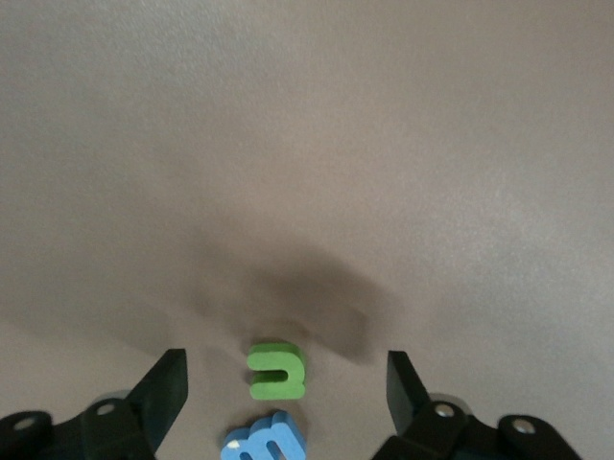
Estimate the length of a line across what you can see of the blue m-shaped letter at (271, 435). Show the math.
Actual span ≈ 3.4 cm
Edge pixels: (226, 435), (301, 435)
Span in the image = 301 - 226 = 75 px
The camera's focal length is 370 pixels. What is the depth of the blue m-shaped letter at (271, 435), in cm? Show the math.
Depth = focal length * actual span / span in the image = 370 * 3.4 / 75 = 16.8 cm
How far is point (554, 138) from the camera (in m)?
0.143
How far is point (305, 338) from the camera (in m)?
0.162
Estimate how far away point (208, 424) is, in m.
0.172
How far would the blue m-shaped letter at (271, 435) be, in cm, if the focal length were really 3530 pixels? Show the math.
Depth = focal length * actual span / span in the image = 3530 * 3.4 / 75 = 160.0 cm
